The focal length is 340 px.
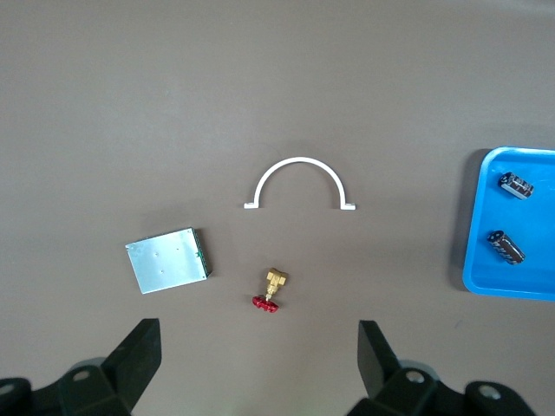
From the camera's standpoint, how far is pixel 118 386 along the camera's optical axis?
11.3cm

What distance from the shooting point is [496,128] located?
0.58 metres

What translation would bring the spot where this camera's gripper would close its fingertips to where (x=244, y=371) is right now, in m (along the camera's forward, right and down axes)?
(0.517, -0.063, 0.263)

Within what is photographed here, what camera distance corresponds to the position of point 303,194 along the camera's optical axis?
0.62m

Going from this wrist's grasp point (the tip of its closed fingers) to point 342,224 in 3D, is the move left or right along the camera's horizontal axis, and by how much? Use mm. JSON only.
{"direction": "right", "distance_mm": 127}

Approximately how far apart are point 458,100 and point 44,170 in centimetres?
77.3

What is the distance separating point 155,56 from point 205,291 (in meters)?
0.45

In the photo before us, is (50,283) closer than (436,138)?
No

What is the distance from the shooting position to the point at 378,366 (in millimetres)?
117

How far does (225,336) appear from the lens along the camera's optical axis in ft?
2.20

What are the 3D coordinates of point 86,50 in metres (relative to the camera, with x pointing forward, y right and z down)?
(0.601, -0.350, -0.291)

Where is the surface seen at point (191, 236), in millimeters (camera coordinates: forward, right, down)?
(608, -161, 44)

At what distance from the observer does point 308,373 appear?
26.57 inches

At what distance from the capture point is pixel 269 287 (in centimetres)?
63.0

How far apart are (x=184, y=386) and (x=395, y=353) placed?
0.44m

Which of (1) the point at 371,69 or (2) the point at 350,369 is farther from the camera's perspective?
(2) the point at 350,369

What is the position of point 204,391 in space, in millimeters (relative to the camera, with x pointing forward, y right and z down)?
(692, -158, 373)

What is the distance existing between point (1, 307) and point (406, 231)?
82.4 centimetres

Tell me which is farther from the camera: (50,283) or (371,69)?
(50,283)

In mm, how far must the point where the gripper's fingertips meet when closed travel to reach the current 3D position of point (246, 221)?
475

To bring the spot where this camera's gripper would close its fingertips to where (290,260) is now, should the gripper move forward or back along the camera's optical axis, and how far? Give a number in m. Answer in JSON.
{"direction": "forward", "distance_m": 0.477}

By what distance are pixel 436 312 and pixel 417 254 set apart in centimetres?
12.3

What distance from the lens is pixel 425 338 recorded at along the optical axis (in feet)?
2.14

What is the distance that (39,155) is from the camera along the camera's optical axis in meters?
0.63

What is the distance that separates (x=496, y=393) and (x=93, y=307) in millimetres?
744
